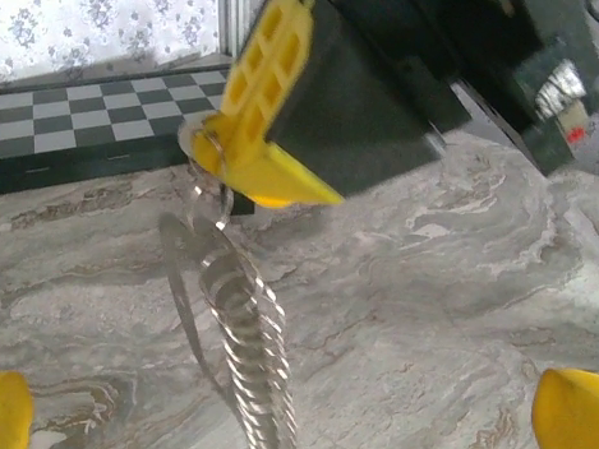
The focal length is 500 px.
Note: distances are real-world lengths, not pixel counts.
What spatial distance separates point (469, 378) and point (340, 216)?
19.8cm

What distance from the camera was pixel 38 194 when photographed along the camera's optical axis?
492 mm

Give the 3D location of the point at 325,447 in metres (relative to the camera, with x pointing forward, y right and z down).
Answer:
(0.306, 0.015, 0.135)

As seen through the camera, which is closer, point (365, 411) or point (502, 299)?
point (365, 411)

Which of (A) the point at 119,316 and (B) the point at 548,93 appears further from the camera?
(A) the point at 119,316

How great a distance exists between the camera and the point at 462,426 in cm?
32.4

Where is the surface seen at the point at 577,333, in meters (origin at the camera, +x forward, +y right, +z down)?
(0.395, 0.213, 0.084)

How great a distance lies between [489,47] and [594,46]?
0.02m

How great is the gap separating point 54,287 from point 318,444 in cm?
24.0

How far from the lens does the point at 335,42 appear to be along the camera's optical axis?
4.64 inches

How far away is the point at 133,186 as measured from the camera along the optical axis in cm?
51.4

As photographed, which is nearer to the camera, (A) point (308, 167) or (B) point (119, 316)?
(A) point (308, 167)

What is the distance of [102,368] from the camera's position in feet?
1.11

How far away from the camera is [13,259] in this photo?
0.41m

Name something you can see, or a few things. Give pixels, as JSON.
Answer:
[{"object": "keyring", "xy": [252, 346]}, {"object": "silvery keys", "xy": [248, 370]}]

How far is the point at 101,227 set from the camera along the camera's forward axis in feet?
1.50

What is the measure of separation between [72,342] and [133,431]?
0.09 metres

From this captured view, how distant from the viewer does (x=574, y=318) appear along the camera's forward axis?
0.41 m
